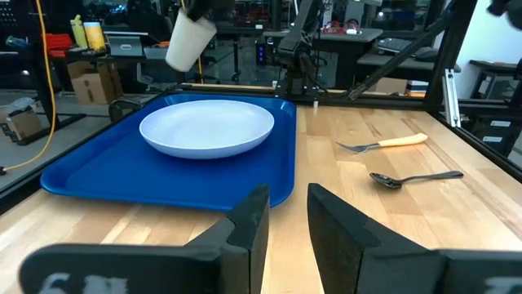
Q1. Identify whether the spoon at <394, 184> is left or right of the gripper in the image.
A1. The spoon at <394, 184> lies to the gripper's right.

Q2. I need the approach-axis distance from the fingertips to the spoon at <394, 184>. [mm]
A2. Only counting the approach direction, the spoon at <394, 184> is forward of the fingertip plane by 245mm.

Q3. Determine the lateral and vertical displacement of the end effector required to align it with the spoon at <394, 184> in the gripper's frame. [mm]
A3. The sideways and vertical offset from the gripper's axis to the spoon at <394, 184> is 179mm to the right and 122mm down.

